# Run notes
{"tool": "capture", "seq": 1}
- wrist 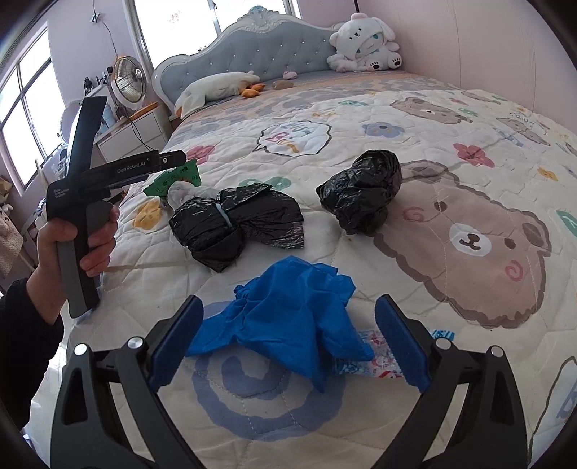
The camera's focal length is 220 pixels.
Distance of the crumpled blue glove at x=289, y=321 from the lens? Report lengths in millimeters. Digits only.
111

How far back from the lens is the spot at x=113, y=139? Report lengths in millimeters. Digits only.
1212

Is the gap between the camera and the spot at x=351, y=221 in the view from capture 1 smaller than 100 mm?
nope

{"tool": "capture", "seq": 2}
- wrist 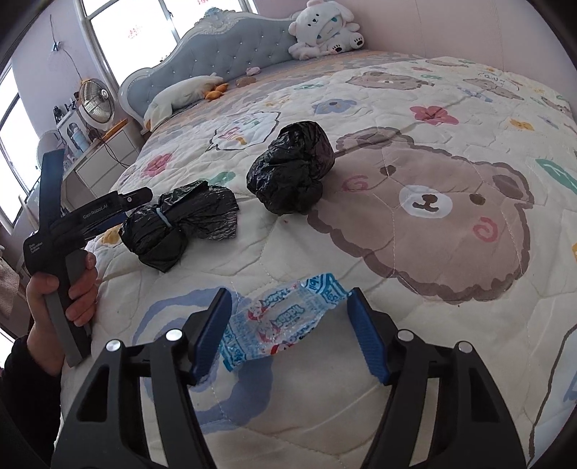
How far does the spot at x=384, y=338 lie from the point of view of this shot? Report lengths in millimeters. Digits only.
72

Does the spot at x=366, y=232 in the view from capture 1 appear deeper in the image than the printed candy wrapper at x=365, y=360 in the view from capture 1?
yep

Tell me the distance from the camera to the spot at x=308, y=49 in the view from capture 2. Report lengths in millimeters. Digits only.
1388

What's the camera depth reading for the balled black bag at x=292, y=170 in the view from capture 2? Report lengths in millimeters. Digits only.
151

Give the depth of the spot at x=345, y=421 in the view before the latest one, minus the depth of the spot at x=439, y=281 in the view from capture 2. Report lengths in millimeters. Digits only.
-21

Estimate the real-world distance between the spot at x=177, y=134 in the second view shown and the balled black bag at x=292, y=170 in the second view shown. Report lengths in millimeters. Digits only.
702

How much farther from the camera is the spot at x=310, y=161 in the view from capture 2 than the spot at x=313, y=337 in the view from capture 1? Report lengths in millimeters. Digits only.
56

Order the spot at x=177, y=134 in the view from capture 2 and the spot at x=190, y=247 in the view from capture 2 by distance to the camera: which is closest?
spot at x=190, y=247 in the view from capture 2

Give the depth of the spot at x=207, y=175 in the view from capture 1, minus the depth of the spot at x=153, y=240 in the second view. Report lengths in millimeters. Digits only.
161

